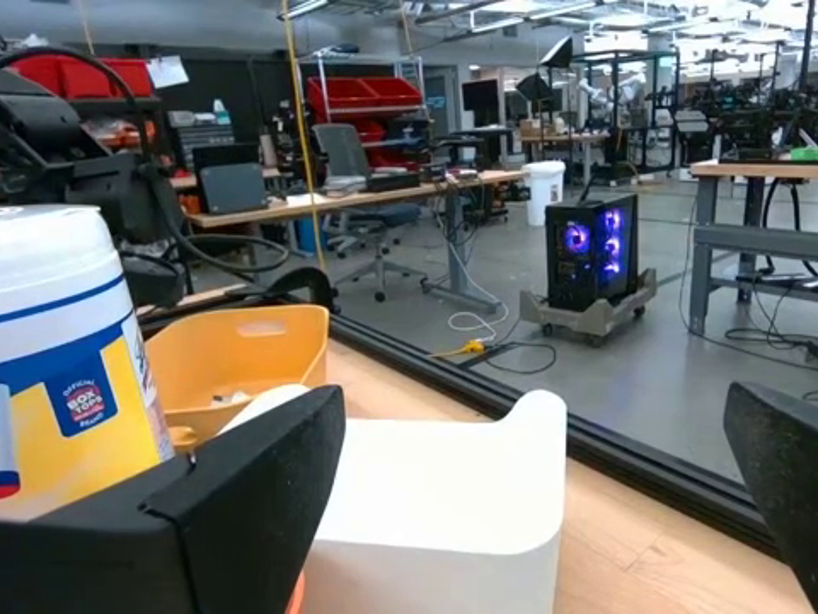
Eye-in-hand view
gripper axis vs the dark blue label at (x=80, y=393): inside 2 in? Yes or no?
No
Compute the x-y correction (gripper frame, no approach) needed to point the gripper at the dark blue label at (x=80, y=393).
Left: 5 in, down: 1 in
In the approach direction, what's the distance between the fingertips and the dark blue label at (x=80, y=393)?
2 in
